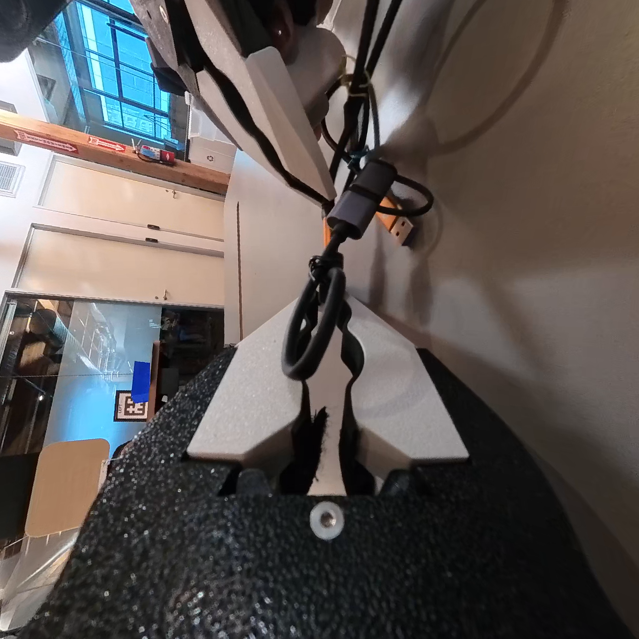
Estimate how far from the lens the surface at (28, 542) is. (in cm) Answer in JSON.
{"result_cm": 263.5}
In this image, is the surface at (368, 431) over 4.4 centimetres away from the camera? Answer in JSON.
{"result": true}
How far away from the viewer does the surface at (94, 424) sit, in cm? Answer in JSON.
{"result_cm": 309.3}
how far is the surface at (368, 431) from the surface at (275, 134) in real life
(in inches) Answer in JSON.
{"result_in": 5.3}
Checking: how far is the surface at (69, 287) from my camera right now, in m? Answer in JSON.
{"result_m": 3.499}
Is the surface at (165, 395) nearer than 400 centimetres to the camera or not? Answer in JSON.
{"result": true}
